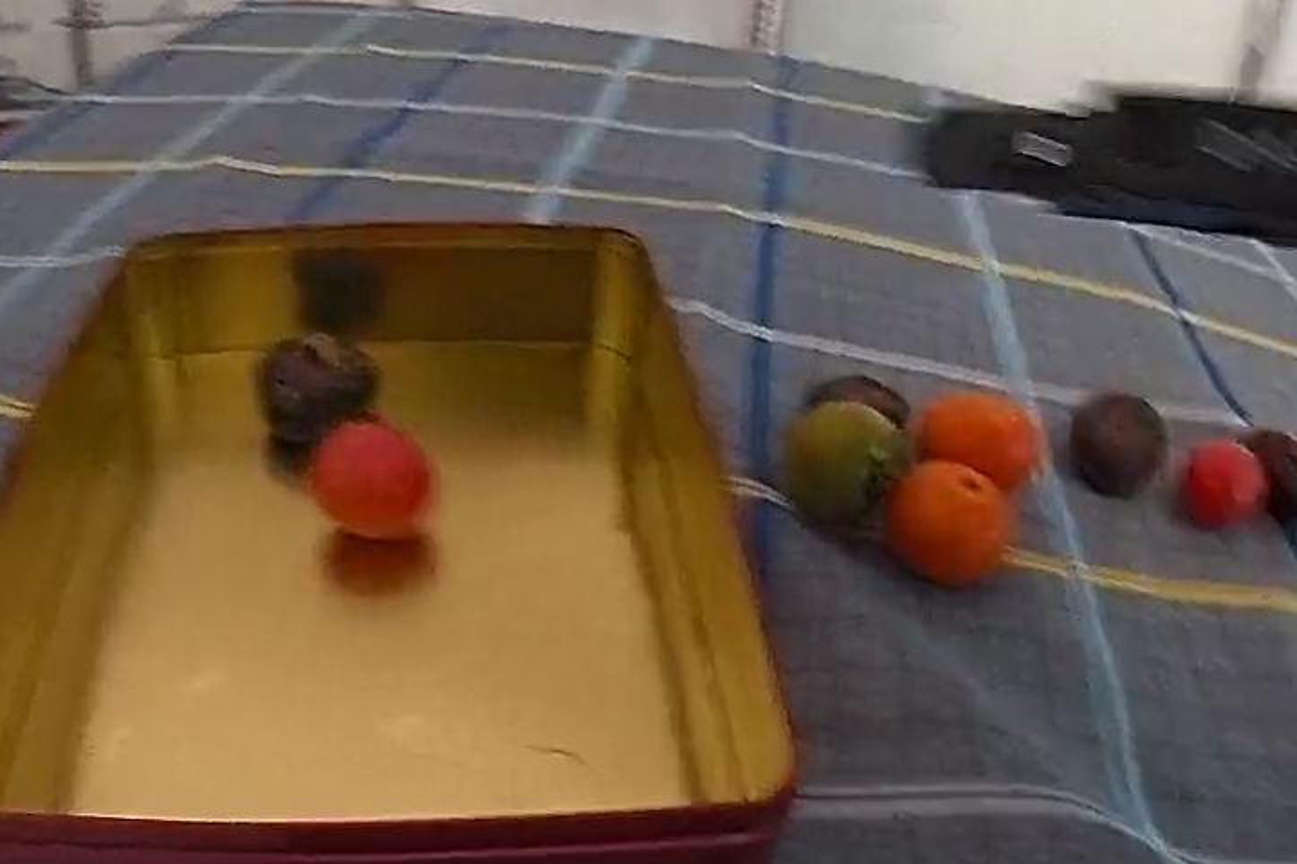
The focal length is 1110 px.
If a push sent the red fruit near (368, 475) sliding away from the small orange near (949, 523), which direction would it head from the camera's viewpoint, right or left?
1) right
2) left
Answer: 2)
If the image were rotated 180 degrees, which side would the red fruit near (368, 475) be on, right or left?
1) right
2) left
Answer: 1)
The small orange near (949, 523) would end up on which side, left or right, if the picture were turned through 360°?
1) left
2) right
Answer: 2)
